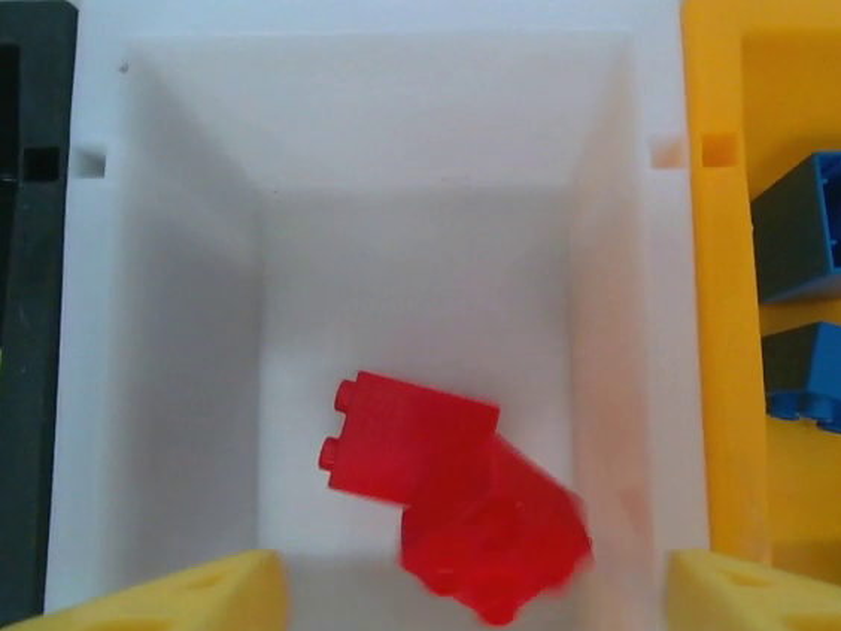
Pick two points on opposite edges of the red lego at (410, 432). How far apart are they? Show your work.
Actual span ≈ 3.0 cm
Endpoints: (392, 501), (422, 387)
Apparent span = √((422 − 392)² + (501 − 387)²) = 118 px
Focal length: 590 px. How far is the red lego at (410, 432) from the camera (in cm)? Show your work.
Distance from the camera = focal length × actual span / apparent span = 590 × 3.0 / 118 = 15.0 cm
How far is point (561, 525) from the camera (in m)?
0.132
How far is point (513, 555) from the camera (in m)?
0.131
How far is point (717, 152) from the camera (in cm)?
11.1
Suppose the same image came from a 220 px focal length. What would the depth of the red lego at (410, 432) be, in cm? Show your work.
Distance from the camera = focal length × actual span / apparent span = 220 × 3.0 / 118 = 5.6 cm
